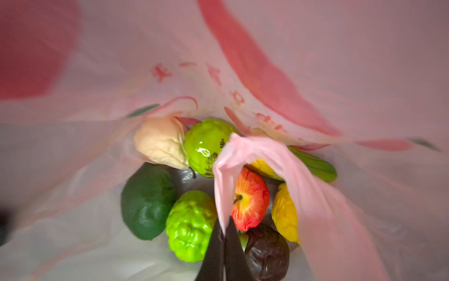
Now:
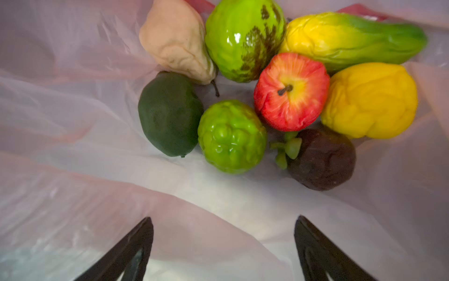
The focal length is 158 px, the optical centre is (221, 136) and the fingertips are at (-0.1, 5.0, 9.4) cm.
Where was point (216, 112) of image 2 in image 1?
[182, 211]
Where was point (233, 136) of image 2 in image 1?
[191, 235]
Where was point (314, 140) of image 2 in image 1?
[257, 240]
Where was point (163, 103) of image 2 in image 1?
[141, 200]
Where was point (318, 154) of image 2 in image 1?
[258, 254]
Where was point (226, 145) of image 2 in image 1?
[185, 242]
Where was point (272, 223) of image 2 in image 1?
out of view
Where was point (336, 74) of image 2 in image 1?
[281, 185]
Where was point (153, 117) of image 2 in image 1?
[131, 209]
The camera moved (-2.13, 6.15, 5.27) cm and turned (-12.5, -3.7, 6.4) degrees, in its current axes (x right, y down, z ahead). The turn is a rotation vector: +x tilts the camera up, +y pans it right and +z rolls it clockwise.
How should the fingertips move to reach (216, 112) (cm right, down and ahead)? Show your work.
Match in image 1: (182, 211)
Lens distortion: small, but non-square pixels can throw off triangulation
Depth ≈ 13.7 cm
Right of the camera = (x - centre x) · depth / focal length = (216 - 221) · 13.7 / 158 = -0.4 cm
Down from the camera = (y - centre y) · depth / focal length = (112 - 136) · 13.7 / 158 = -2.1 cm
From the fingertips = (right, down, depth) - fingertips = (-0.4, -2.1, 13.7) - (-0.1, 5.0, 9.4) = (-0.3, -7.1, 4.3) cm
Between the fingers? no
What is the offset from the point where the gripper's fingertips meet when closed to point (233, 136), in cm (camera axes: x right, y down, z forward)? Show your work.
Match in image 1: (191, 235)
Lens distortion: small, but non-square pixels can throw off triangulation
Depth ≈ 13.2 cm
Right of the camera = (x - centre x) · depth / focal length = (233 - 221) · 13.2 / 158 = 1.0 cm
Down from the camera = (y - centre y) · depth / focal length = (136 - 136) · 13.2 / 158 = 0.0 cm
From the fingertips = (right, down, depth) - fingertips = (1.0, 0.0, 13.2) - (-0.1, 5.0, 9.4) = (1.1, -5.0, 3.8) cm
Between the fingers? no
